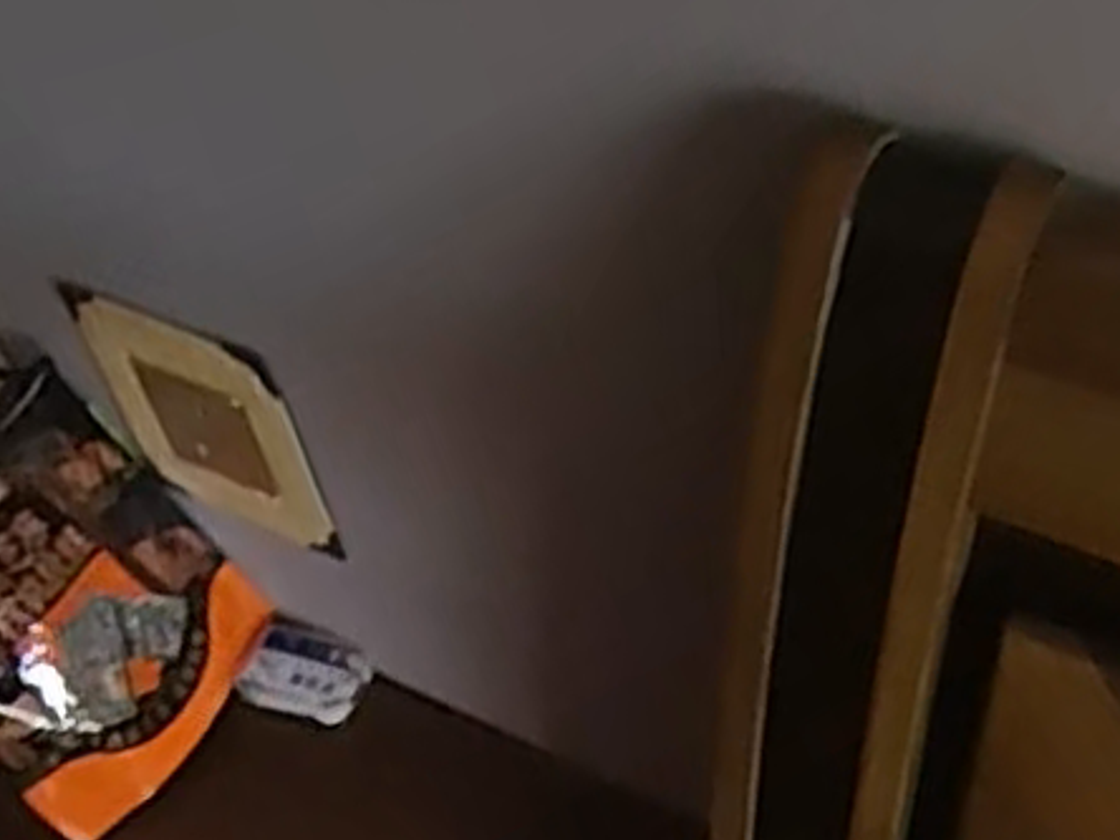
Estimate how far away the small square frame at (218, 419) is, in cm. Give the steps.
Edges: (55, 282), (345, 557)
Actual span ≈ 25.8 cm
Span in pixels = √((345 - 55)² + (557 - 282)²) = 400 px
Focal length ≈ 1500 px
Distance from the camera = focal length · actual span / span in pixels = 1500 · 25.8 / 400 = 96.8 cm
